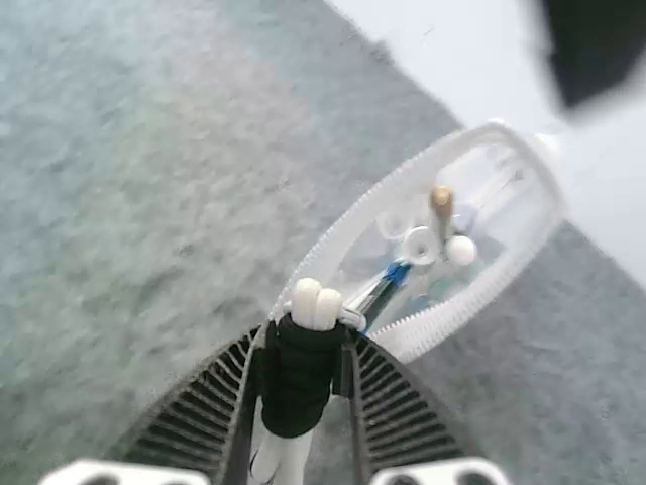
how far away is the surface at (516, 424) from the camera in this shot
Tell me briefly.
Answer: Its depth is about 25 cm.
Depth to the surface at (591, 128), please. Tell me briefly.
Answer: Approximately 38 cm.
Determine whether the surface at (146, 32) is located at a distance greater than 71 cm from the camera.
Answer: nope
Next, the distance between the surface at (311, 142) and the surface at (405, 427). Tell me briefly.
Answer: Roughly 29 cm.
